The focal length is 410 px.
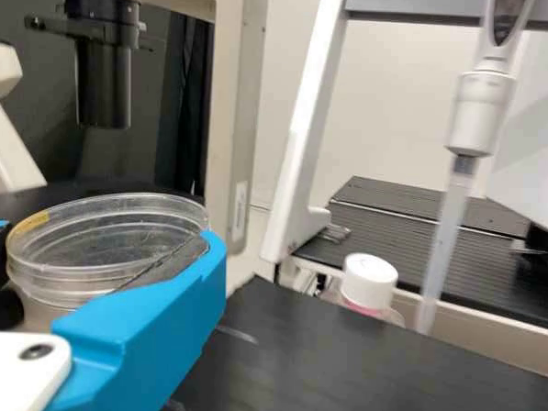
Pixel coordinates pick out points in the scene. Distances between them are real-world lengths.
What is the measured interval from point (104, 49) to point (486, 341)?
41.0 centimetres

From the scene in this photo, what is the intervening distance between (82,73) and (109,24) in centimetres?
5.4

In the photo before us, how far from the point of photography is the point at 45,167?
906 mm

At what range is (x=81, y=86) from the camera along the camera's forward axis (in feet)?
1.249

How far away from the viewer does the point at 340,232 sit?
0.493 meters

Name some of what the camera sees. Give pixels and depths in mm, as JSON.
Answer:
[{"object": "white-capped bottle", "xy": [369, 280], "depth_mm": 320}]

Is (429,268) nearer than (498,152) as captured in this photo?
Yes

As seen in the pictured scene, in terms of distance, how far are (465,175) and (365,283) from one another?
0.113 metres

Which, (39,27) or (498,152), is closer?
(39,27)

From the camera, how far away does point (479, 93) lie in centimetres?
30.0

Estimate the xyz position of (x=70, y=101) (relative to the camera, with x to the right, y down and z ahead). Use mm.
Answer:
(-451, -231, 919)

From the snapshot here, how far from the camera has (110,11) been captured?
0.348 meters

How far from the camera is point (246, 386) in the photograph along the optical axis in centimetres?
22.2

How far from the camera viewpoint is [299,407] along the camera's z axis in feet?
0.696

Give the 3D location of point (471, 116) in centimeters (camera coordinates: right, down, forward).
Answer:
(14.5, -6.6, 30.5)

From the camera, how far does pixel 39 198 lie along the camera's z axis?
40.4cm
